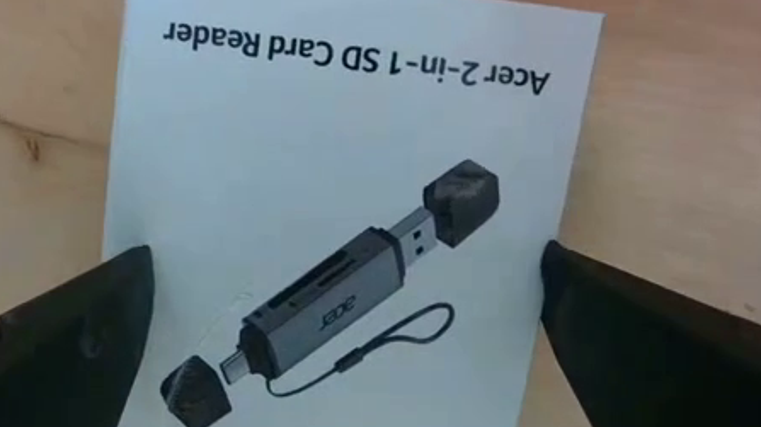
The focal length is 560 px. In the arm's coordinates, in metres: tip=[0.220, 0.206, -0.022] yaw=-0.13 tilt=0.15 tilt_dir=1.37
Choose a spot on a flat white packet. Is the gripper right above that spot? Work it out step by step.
Flat white packet: at (343, 204)
Going straight down, the gripper lands at: (359, 281)
Error right in the image ≈ -0.003 m
Error up in the image ≈ 0.015 m
Image right, in the arm's axes = (cos(yaw), sin(yaw)) = (cos(-0.13), sin(-0.13)) = (0.992, -0.130)
Image up, in the arm's axes = (-sin(yaw), cos(yaw)) = (0.130, 0.992)
Move = error right * image right + error up * image up = -0.003 * (0.992, -0.130) + 0.015 * (0.130, 0.992) = (-0.001, 0.015) m
Target = tip + move = (0.220, 0.206) + (-0.001, 0.015) = (0.219, 0.221) m
Distance to move = sqrt((-0.001)^2 + 0.015^2) = 0.015 m
Lined up (within 0.02 m)? 0.015 < 0.02, so yes
